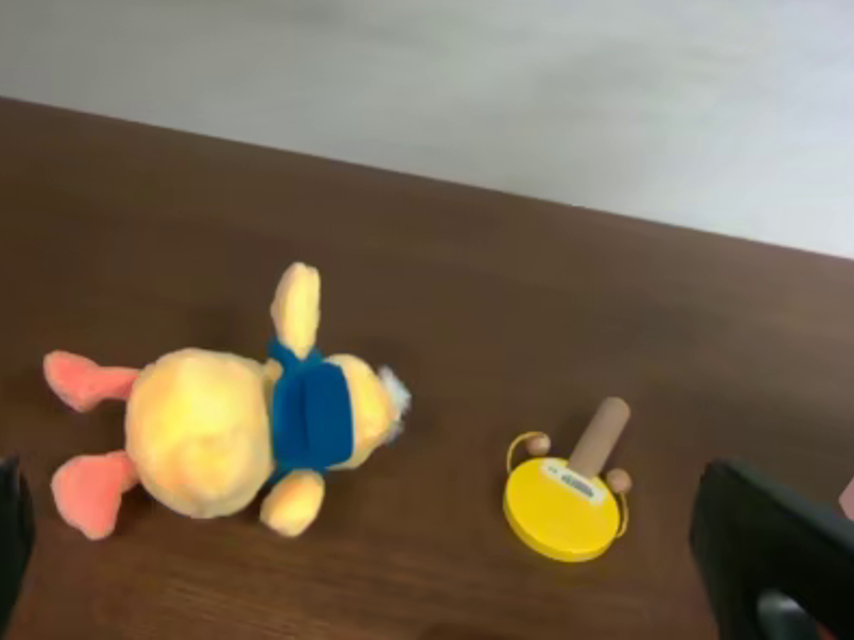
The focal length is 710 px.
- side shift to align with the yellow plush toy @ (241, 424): 1.9 inches to the left
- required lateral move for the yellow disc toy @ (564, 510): right
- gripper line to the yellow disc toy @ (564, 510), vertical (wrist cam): 6.6 inches down
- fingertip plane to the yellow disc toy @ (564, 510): 6.2 inches
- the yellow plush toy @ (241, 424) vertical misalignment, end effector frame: 4.2 inches down
